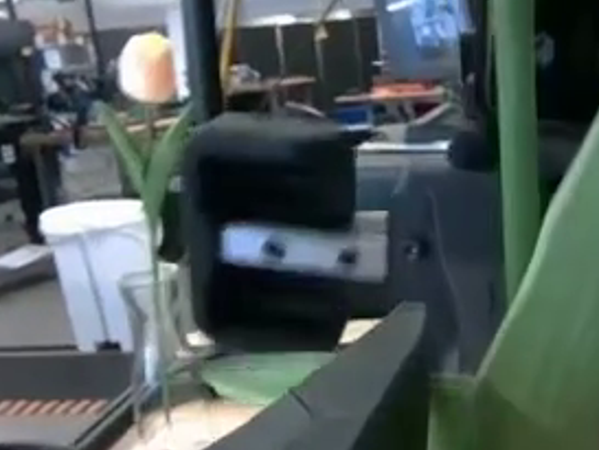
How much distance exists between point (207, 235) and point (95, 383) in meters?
2.898

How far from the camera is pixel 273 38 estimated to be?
223.14 inches

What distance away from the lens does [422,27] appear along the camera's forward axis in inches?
39.98

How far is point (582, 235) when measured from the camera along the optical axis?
8.2 centimetres

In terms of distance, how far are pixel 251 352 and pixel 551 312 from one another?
0.110 m

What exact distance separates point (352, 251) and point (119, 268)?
9.827 ft

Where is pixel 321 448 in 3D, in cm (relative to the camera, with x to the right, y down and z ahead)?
(0.2, 2.0, 6.4)

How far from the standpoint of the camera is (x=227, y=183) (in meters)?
0.174

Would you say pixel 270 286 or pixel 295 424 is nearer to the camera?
pixel 295 424

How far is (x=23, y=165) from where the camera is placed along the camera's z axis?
470.8 centimetres

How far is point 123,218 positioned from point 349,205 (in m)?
2.961

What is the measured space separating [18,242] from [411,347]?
499.1 cm

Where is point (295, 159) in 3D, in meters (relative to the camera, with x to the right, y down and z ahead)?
(0.000, -0.015, 0.167)

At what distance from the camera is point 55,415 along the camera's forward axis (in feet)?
8.849

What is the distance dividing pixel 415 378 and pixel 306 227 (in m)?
0.093

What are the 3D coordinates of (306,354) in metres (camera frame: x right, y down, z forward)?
(0.002, 0.032, 0.180)

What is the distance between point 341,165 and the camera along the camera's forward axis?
0.169m

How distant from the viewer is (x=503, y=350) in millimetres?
88

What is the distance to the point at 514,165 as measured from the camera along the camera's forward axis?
9.6 centimetres
